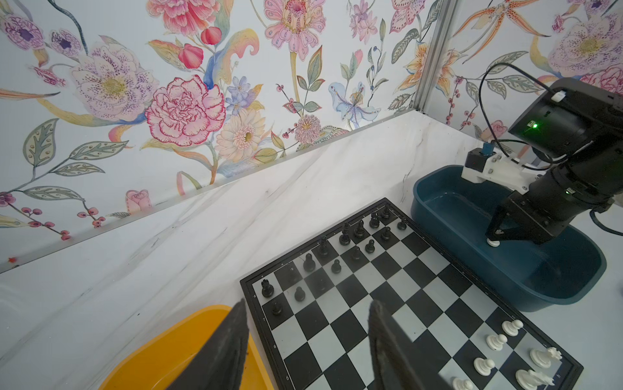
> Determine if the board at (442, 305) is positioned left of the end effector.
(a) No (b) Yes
(a)
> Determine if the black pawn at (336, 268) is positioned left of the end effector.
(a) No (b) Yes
(a)
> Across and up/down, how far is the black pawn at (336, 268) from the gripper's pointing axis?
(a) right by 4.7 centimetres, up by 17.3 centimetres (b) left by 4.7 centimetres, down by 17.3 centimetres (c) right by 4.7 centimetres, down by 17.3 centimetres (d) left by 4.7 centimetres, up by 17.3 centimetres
(c)
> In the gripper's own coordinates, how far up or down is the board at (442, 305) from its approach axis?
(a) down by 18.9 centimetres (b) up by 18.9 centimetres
(a)
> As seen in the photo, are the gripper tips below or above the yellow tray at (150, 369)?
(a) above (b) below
(a)
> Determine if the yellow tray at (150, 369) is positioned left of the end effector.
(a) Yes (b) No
(a)
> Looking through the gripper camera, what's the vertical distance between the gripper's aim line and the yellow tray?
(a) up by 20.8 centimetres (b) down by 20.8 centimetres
(b)
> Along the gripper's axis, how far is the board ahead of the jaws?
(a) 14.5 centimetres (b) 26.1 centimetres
(a)
